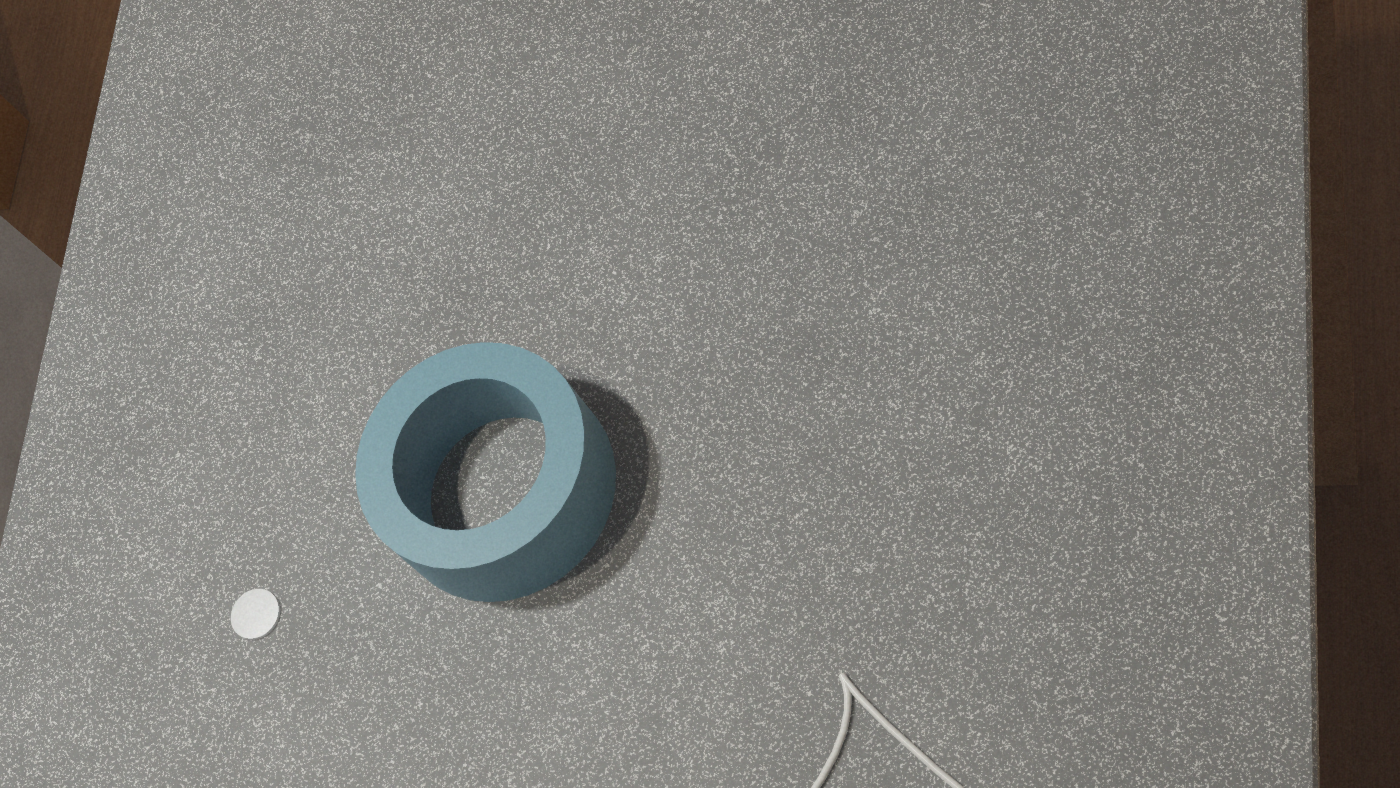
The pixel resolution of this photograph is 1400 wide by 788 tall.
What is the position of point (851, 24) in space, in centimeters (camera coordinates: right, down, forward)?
(7.7, -18.7, 114.9)

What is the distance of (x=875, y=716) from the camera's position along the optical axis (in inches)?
39.29

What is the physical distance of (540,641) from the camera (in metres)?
1.060

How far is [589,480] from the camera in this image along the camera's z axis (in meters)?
1.048

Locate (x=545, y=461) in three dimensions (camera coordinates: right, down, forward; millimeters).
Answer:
(-71, 31, 1042)

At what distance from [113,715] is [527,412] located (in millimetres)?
250

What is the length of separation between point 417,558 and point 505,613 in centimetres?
5.6

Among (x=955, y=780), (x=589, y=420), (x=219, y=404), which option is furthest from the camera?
(x=219, y=404)

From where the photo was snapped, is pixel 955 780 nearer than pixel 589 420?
Yes

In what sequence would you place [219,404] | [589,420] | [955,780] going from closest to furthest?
[955,780]
[589,420]
[219,404]

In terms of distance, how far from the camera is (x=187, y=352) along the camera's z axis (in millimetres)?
1181

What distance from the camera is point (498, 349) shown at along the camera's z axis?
3.521ft

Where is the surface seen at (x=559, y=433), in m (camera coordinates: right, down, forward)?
(-0.065, 0.018, 1.046)

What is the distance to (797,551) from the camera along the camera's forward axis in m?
1.043

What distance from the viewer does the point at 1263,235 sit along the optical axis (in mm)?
1042

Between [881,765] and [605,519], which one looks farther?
[605,519]

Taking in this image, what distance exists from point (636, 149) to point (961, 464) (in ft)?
0.811

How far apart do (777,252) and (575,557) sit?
180 millimetres

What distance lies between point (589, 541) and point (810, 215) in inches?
7.63

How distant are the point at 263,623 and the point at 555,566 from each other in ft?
0.505

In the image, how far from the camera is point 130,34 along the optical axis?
1279 mm

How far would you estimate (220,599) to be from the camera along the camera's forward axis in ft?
3.664

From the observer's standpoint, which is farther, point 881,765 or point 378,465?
point 378,465
